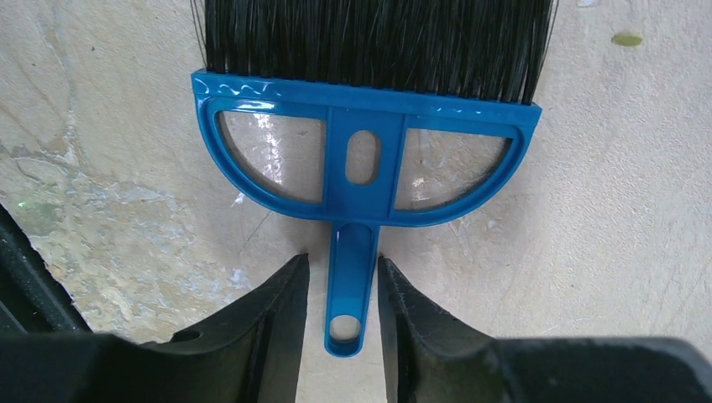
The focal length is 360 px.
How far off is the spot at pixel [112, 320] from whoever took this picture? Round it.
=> approx. 17 cm
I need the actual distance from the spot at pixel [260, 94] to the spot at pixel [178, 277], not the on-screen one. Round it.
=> approx. 9 cm
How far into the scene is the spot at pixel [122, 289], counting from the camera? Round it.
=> approx. 16 cm
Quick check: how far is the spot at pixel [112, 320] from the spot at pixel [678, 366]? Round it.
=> approx. 20 cm
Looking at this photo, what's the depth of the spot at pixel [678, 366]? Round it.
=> approx. 3 cm
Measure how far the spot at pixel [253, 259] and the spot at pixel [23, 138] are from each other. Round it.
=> approx. 9 cm
